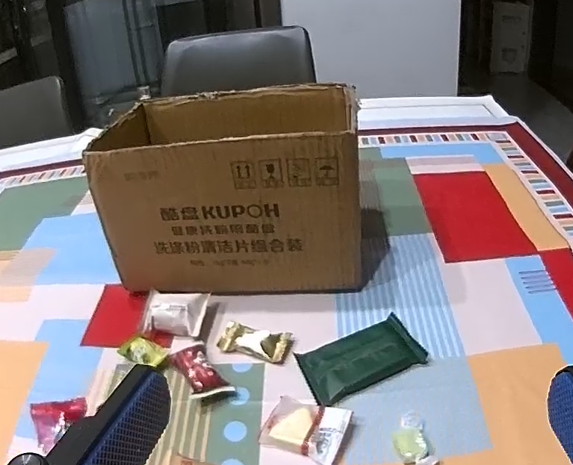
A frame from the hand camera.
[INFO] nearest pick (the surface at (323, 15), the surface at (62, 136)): surface at (62, 136)
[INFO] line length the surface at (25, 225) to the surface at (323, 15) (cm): 115.8
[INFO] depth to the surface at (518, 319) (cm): 35.1
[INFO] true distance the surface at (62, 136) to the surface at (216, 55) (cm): 41.4
